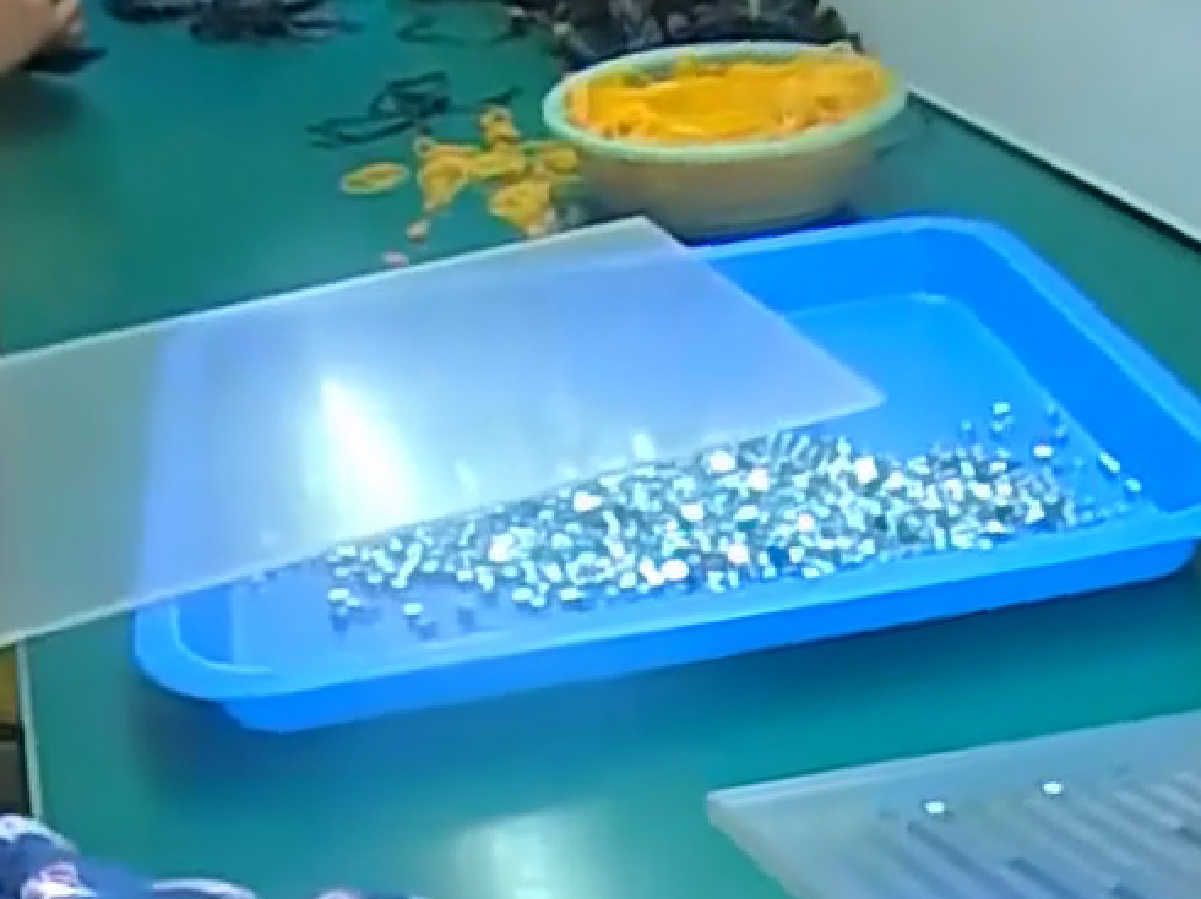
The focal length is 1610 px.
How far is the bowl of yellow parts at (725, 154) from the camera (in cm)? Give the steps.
Endpoints: (547, 125), (906, 88)
Physical size ~ 19.6 cm
Size in the image = sqrt((906 - 547)**2 + (125 - 88)**2) = 361 px
Depth = focal length * physical size / size in the image = 1610 * 19.6 / 361 = 87.4 cm
